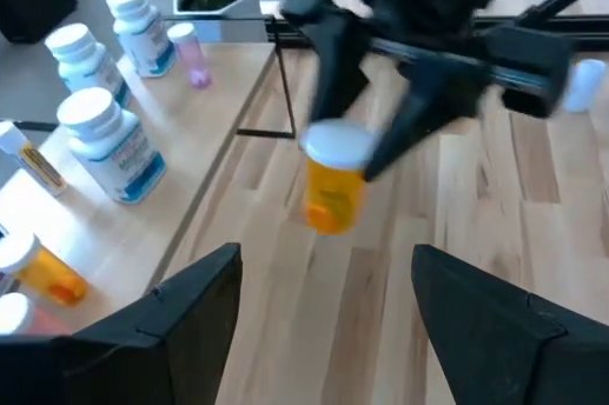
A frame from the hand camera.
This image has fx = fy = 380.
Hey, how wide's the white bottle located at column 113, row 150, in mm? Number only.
53
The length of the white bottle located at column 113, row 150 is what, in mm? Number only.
91
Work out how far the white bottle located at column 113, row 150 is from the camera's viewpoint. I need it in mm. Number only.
284
